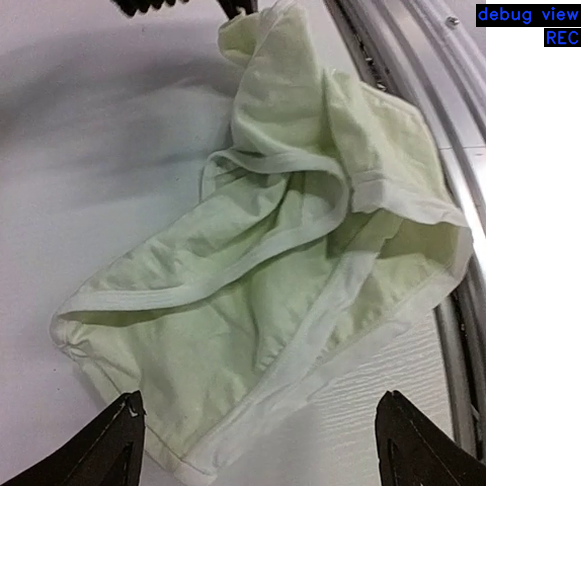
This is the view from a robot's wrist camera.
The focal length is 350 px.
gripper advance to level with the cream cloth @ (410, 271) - 8.3 centimeters
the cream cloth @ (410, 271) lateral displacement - right 7.8 centimeters
